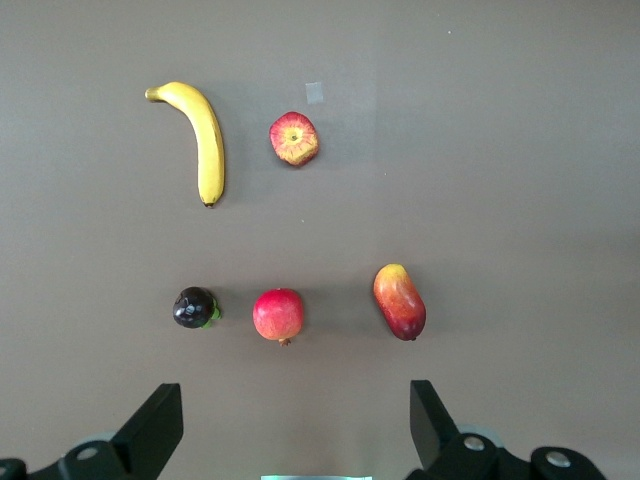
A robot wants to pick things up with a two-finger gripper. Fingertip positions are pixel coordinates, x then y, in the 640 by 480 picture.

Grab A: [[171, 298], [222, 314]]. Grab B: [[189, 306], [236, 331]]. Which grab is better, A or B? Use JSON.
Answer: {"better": "A", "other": "finger_hits_object"}

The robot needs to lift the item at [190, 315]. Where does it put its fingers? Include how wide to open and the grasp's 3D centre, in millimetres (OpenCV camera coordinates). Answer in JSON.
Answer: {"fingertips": [[177, 287], [214, 323]], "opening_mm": 80, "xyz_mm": [-197, 96, 601]}

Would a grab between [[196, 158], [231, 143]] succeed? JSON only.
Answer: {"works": true}

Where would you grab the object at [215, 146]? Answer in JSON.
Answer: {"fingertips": [[195, 142], [227, 126]]}

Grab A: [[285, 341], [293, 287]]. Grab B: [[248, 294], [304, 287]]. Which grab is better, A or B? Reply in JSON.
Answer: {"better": "A", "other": "slips"}

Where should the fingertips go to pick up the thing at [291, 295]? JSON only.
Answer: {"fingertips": [[251, 303], [307, 322]]}

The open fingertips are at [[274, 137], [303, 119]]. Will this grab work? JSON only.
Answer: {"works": false, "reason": "too_narrow"}

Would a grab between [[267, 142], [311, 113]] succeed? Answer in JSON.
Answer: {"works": true}

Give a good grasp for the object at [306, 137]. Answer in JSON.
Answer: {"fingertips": [[272, 157], [318, 121]]}

